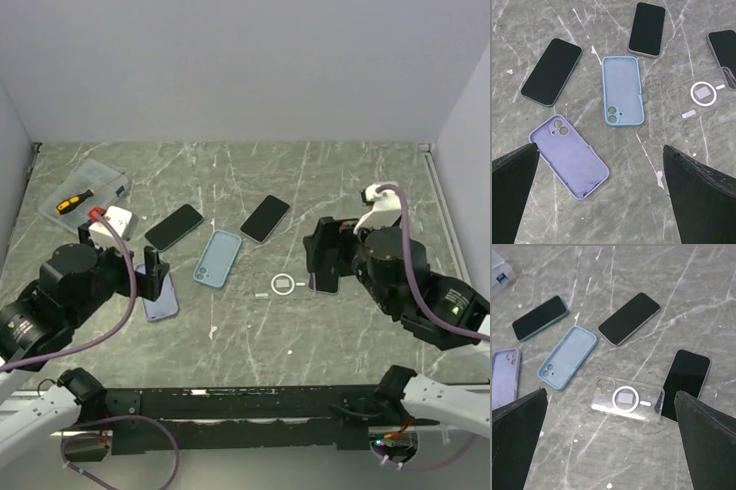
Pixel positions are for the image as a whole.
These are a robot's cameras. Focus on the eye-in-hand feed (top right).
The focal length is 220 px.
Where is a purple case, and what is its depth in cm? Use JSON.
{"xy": [568, 155], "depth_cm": 39.5}
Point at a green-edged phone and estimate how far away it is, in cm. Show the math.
Position in the image: (552, 71)
Endpoints: (537, 63), (567, 80)
Size in the image = sqrt((567 - 537)^2 + (80 - 63)^2) = 34 px
True size: about 7.1 cm
Distance from the camera = focal length * true size / size in the image = 220 * 7.1 / 34 = 45.9 cm
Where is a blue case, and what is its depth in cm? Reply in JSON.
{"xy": [623, 90], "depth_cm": 44.4}
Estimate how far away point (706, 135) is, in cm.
42.9
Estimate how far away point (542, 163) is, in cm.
39.0
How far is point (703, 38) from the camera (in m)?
0.506
